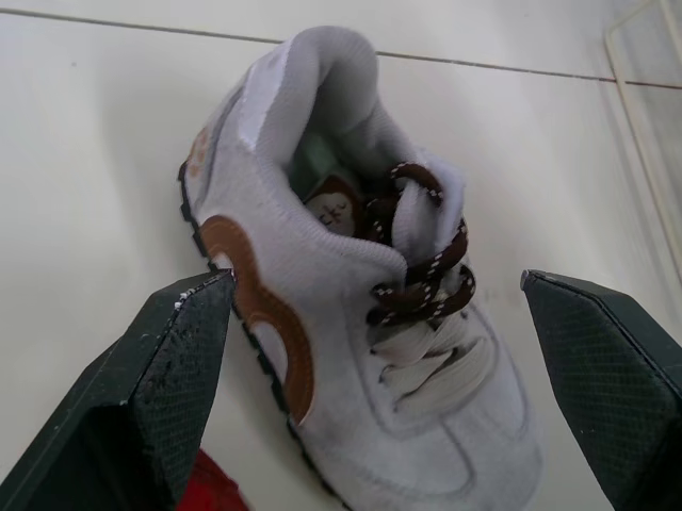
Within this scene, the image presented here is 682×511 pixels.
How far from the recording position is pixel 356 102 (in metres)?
0.117

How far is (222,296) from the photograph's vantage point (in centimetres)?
9.6

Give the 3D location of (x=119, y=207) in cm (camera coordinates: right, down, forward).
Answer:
(-7.6, -1.6, 14.2)

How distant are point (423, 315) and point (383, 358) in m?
0.017

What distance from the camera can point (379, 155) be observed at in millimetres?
126

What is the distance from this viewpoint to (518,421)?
14.2 centimetres

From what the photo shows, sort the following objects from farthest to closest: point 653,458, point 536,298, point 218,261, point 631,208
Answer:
point 631,208 → point 218,261 → point 536,298 → point 653,458

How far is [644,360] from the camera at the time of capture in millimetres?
62

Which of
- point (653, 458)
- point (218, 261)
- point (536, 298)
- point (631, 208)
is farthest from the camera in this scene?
point (631, 208)

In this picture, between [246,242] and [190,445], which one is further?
[246,242]

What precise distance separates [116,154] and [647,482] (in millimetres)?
164

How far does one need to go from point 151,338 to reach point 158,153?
0.345 feet

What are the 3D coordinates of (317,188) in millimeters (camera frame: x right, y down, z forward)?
(-8, -20, 126)

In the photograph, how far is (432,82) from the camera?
219 millimetres

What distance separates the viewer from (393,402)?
0.123 meters

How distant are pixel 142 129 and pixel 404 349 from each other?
0.392ft

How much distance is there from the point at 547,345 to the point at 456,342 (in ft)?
0.135

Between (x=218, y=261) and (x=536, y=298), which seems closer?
(x=536, y=298)

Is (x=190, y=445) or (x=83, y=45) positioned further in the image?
(x=83, y=45)

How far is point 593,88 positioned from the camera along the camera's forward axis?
0.917 feet

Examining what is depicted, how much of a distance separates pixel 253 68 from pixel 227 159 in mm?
26

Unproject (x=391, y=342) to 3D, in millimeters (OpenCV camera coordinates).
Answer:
(14, 24, 117)

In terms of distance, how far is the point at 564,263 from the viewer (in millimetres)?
228
